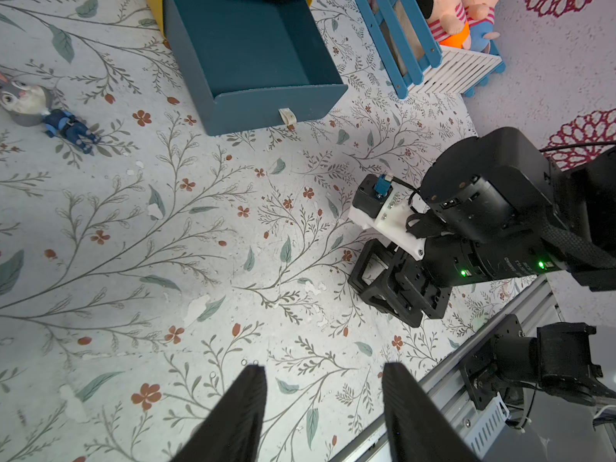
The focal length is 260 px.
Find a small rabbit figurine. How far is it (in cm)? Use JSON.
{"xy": [25, 100], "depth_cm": 20.3}
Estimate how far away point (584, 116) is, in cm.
54.4
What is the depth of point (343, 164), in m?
0.398
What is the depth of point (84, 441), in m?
0.191
